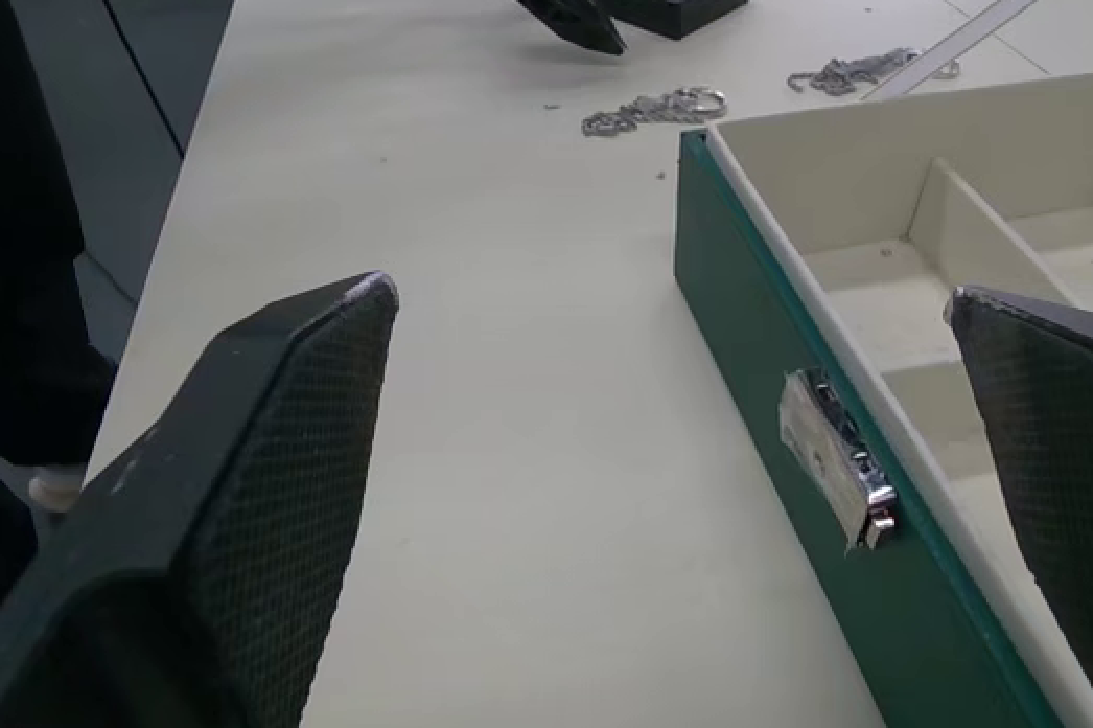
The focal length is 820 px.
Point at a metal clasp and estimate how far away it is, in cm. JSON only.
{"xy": [820, 431], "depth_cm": 16.2}
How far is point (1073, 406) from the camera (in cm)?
7.7
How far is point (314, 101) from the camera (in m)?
0.38
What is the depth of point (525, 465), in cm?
21.8
